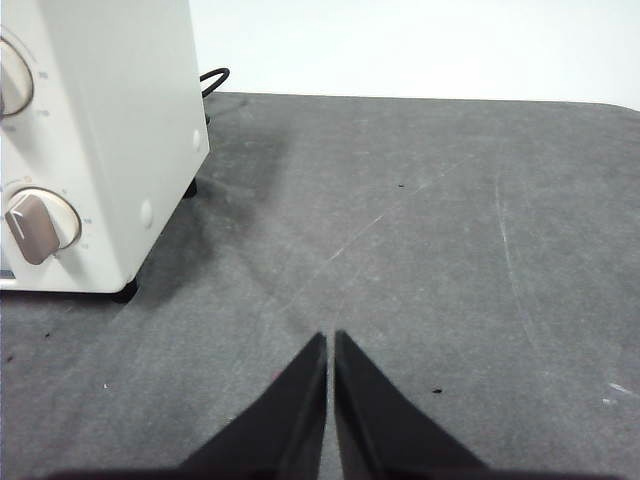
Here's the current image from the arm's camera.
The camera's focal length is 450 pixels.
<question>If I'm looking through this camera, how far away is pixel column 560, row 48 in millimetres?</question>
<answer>628 millimeters</answer>
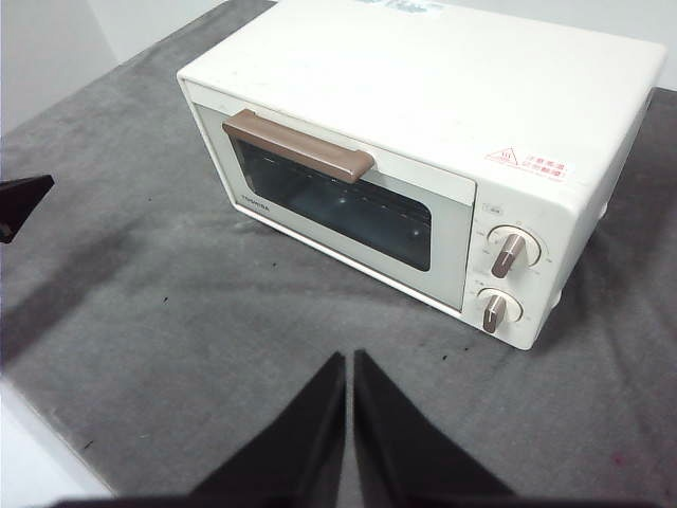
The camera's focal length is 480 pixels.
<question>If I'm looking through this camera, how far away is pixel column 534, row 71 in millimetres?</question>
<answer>371 millimeters</answer>
